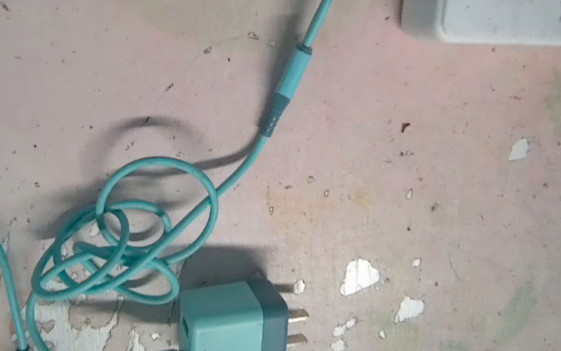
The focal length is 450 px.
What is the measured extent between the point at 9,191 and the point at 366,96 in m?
0.17

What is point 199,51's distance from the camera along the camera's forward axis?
0.617 feet

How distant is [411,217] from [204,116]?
116 mm

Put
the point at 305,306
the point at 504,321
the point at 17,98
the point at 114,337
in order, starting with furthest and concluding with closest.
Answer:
the point at 504,321, the point at 305,306, the point at 114,337, the point at 17,98

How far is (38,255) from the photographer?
195 mm

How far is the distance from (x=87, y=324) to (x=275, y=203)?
0.341 feet

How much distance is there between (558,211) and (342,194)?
0.393ft

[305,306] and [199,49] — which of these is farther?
[305,306]

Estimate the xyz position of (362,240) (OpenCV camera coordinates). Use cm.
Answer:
(3.8, 2.9, 24.0)

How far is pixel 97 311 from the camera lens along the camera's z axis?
8.35 inches

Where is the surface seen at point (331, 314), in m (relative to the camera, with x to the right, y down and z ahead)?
(0.023, 0.065, 0.248)

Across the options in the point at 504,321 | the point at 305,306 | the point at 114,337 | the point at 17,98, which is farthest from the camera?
the point at 504,321

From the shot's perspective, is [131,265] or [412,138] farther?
[412,138]

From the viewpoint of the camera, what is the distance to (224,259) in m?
0.22

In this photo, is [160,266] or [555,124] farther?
[555,124]

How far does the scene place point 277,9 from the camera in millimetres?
192

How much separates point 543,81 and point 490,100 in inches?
1.11

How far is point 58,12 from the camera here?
167mm

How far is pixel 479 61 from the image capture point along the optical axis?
227mm

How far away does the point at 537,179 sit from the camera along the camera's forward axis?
0.26 m

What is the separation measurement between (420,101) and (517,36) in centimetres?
4.7

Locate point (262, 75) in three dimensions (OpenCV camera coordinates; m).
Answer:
(-0.009, -0.041, 0.200)

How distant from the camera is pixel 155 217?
8.11 inches
